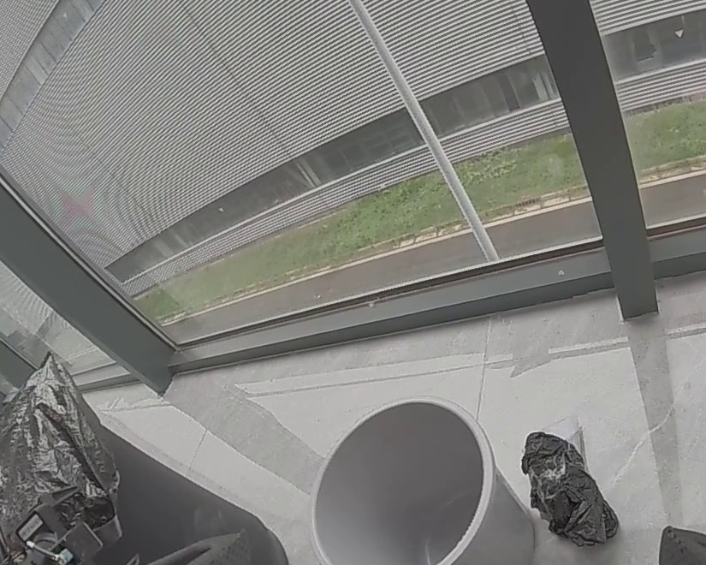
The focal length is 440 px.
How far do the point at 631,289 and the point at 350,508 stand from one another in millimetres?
535

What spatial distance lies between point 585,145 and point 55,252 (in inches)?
56.17

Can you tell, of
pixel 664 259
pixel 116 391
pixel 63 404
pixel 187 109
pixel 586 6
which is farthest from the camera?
pixel 116 391

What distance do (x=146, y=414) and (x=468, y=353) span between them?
3.940 feet

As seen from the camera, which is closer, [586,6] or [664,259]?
[586,6]

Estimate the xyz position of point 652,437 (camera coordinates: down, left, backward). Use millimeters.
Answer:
(214, -412, -506)

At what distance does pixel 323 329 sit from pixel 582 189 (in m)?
0.68

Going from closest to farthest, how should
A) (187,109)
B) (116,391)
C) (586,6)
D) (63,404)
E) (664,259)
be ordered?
(586,6)
(63,404)
(664,259)
(187,109)
(116,391)

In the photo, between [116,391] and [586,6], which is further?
[116,391]

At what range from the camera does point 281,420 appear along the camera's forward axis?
102.5 centimetres

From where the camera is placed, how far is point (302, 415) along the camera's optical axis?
992 millimetres

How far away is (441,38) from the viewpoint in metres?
0.60

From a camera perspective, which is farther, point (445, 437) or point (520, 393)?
point (520, 393)

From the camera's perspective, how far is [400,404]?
0.52 m

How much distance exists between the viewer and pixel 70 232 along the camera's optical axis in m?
1.25

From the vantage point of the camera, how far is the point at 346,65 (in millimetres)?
681

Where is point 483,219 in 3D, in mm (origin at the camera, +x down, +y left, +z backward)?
(-122, -244, -820)

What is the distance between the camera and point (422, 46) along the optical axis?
0.62 m

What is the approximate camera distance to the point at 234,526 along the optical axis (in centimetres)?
66.7

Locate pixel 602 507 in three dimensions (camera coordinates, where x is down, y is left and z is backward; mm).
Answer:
(283, -304, -458)

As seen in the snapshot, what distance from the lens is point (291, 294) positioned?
3.823 feet

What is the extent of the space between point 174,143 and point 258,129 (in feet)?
0.70

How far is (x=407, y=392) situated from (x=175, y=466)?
29.22 inches
